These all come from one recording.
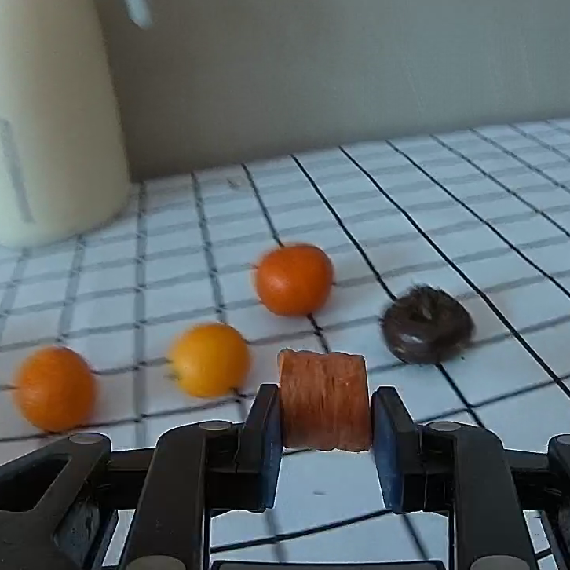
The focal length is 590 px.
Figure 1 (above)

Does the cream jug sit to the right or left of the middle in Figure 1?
Left.

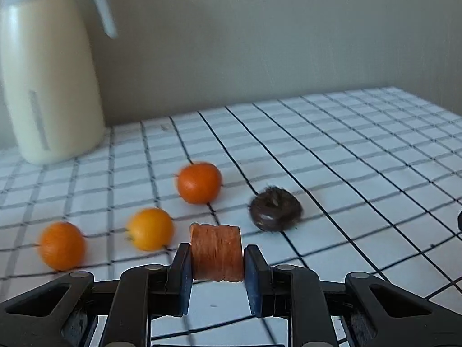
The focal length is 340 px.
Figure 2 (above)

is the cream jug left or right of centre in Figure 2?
Left.

